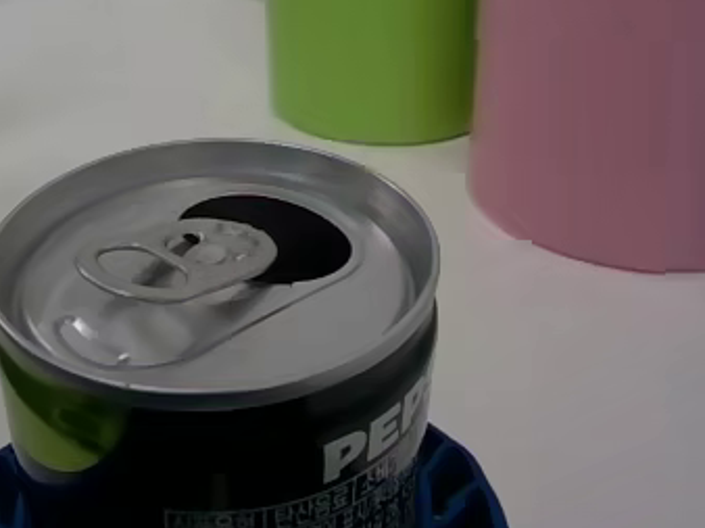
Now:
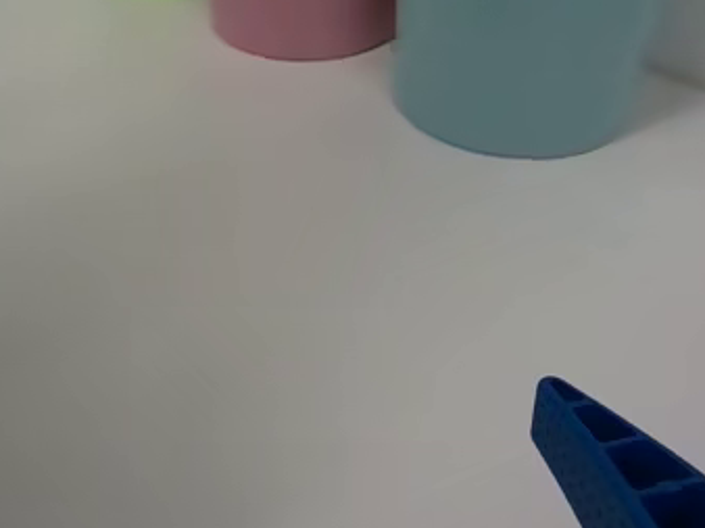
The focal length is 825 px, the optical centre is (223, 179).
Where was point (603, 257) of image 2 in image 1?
out of view
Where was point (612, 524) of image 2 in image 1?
on the gripper
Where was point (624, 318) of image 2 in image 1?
out of view
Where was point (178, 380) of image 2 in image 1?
out of view
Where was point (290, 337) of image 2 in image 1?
out of view
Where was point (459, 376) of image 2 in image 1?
out of view
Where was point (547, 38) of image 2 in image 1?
out of view
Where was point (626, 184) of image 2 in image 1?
out of view
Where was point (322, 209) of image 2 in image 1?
out of view
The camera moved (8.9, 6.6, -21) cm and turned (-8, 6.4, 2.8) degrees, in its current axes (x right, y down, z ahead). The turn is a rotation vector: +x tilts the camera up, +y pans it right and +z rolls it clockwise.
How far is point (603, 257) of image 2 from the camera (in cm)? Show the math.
In image 1: out of view, so can't triangulate
Depth ≈ 40.6 cm
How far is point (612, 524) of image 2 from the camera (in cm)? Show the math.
In image 1: it moves with the camera, so can't triangulate
Depth ≈ 11.1 cm
